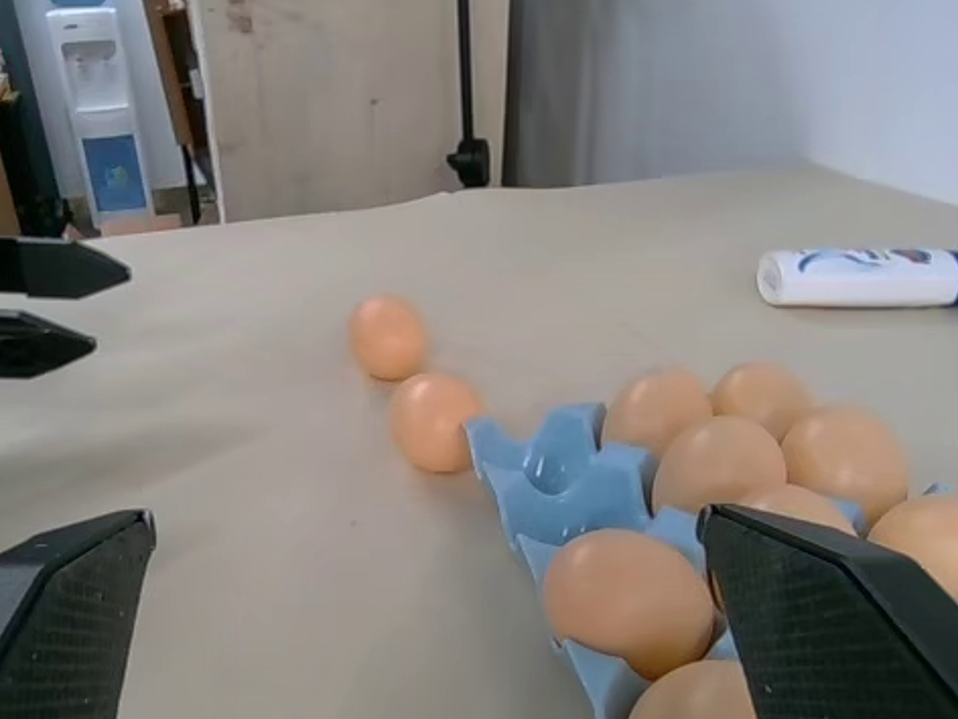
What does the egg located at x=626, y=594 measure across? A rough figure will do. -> 2 in
